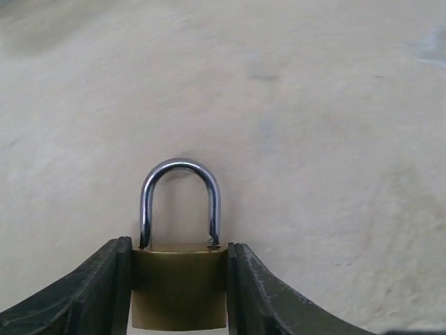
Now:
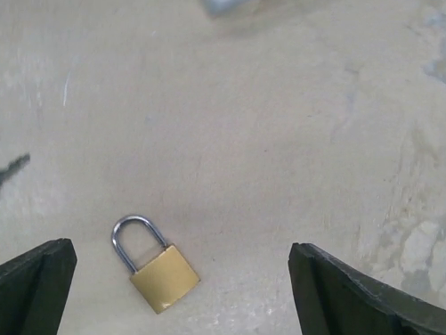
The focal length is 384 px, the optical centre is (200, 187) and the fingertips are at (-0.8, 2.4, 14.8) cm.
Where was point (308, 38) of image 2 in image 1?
[170, 28]
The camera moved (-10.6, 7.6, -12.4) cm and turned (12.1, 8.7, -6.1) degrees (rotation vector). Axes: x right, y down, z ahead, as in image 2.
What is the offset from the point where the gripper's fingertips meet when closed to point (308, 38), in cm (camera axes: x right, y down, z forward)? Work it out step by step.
Same point in image 1: (170, 28)
Lens distortion: small
With the camera's turn undone = (170, 28) rotated by (-12.1, -8.7, 6.1) degrees = (126, 109)
Disparity in x = 126 - 308 = -182 px
Pixels from centre = 126 - 200 = -74 px
Depth = (focal length × move right - pixels from centre × move ahead) / disparity = (384 × (-10.6) - (-74) × (-12.4)) / (-182) = (-4070.4 - 917.6) / (-182) = -4988 / (-182) = 27.4 cm
Right of the camera = (x - centre x) × depth / focal length = (308 - 200) × 27.4 / 384 = 7.7 cm
Down from the camera = (y - centre y) × depth / focal length = (38 - 187) × 27.4 / 384 = -10.6 cm
Offset = (right, down, depth) - fingertips = (7.7, -10.6, 27.4) - (-0.8, 2.4, 14.8) = (8.5, -13.0, 12.6) cm
Is that point where the fingertips would close? no
